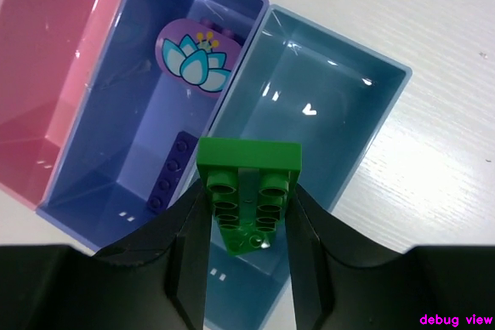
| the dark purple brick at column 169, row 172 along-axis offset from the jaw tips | 65 millimetres. |
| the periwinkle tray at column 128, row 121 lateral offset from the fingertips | 86 millimetres to the left. |
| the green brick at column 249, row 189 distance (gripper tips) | 35 millimetres. |
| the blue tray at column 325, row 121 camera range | 227 millimetres. |
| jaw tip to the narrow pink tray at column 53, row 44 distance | 194 millimetres. |
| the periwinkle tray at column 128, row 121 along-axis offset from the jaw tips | 88 millimetres. |
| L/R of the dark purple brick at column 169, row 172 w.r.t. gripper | Left. |
